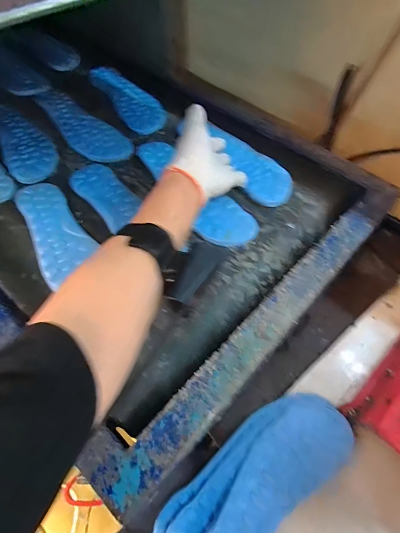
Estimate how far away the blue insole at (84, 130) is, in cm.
62.8
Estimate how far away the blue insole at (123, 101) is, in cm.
69.5
